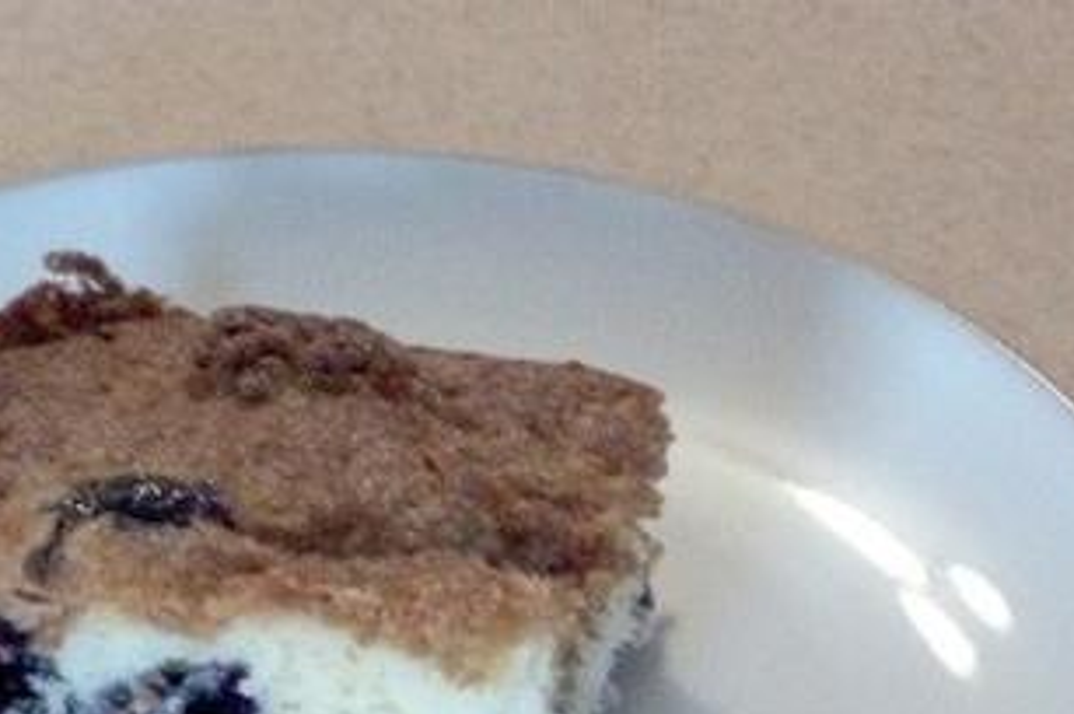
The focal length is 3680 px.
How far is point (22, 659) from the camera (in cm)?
33.4
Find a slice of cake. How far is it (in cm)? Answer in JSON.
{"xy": [239, 610], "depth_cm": 32.3}
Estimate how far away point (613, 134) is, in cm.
44.1
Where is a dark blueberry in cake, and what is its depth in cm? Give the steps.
Location: (131, 509)
Endpoints: (29, 554), (218, 491)
Apparent span = √((218 - 29)² + (554 - 491)²) = 199 px
Physical span ≈ 1.8 cm
Distance from the camera = focal length · physical span / apparent span = 3680 · 1.8 / 199 = 33.3 cm
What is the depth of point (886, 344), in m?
0.379
